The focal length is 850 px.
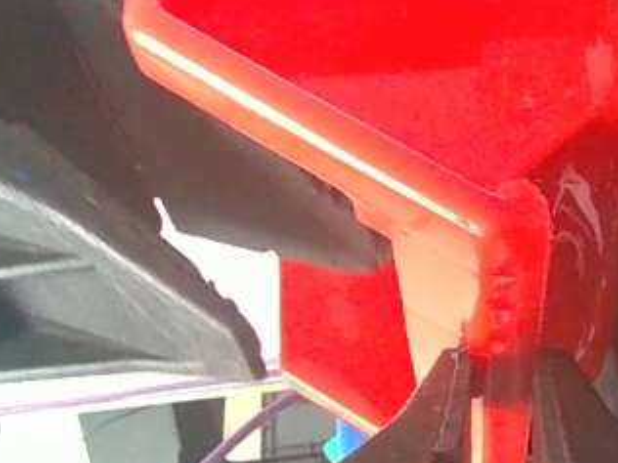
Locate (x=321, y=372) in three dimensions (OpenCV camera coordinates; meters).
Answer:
(0.004, 0.036, 0.222)

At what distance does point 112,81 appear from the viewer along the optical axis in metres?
0.194

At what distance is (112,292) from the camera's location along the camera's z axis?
0.162 metres

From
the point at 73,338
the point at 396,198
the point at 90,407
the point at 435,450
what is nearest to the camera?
the point at 435,450

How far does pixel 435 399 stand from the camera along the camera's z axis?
0.112 metres

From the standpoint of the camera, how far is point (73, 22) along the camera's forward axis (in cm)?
19.1

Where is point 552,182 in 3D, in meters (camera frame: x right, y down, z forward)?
(0.036, -0.007, 0.124)

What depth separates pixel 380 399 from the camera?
0.217 meters

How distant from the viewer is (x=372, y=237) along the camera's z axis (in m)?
0.165

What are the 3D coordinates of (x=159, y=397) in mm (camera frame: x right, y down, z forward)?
(-133, 155, 841)

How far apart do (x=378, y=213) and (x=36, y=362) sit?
9.3 centimetres

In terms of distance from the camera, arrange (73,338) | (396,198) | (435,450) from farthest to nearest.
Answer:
1. (73,338)
2. (396,198)
3. (435,450)

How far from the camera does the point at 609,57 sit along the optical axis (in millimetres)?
128

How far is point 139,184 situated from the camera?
199 mm

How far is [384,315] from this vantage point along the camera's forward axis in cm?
22.6

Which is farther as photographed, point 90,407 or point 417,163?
point 90,407

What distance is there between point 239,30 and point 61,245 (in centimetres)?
5.7

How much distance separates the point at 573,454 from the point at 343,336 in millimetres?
138

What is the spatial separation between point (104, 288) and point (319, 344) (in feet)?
0.245

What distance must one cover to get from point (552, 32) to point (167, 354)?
0.090 m

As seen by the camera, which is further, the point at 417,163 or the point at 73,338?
the point at 73,338

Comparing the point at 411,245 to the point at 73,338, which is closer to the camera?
the point at 411,245

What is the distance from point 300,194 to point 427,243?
5.7 cm
